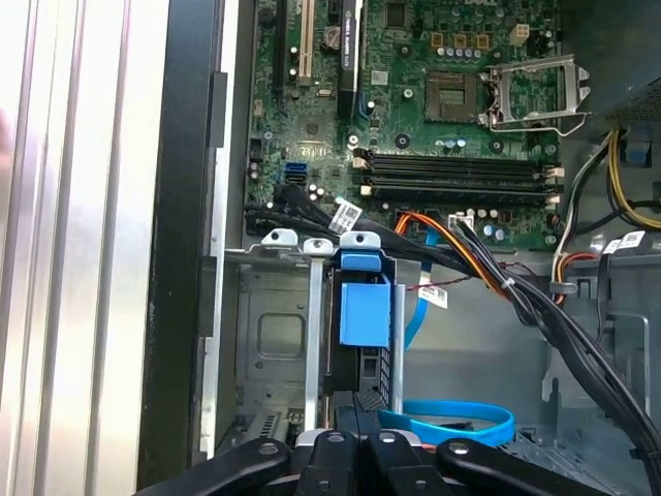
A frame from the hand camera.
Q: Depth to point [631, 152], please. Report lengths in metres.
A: 0.334
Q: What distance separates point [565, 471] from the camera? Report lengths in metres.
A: 0.259
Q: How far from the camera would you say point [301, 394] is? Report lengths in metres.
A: 0.320
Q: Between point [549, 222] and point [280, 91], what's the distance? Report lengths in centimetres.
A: 23.3
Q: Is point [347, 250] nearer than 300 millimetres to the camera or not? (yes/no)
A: yes
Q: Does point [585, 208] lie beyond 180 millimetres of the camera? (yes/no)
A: yes
